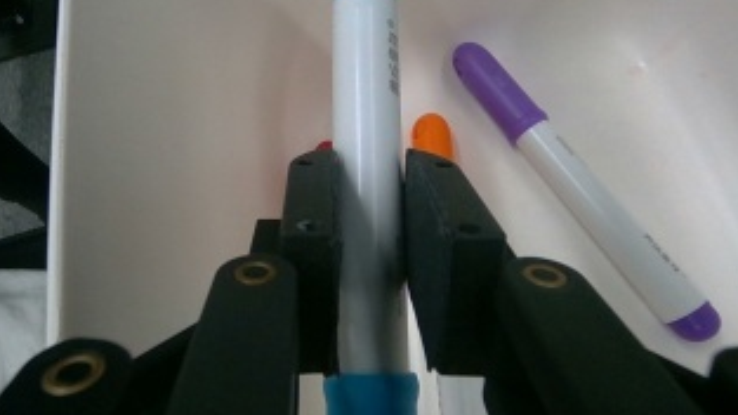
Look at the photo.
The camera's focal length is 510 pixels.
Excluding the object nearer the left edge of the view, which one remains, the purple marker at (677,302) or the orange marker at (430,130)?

The purple marker.

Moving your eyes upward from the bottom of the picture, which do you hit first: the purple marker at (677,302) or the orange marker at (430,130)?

The purple marker.

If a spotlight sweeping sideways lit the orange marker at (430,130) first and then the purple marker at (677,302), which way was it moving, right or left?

Right.

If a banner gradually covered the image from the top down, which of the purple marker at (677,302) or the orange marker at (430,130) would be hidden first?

The orange marker.

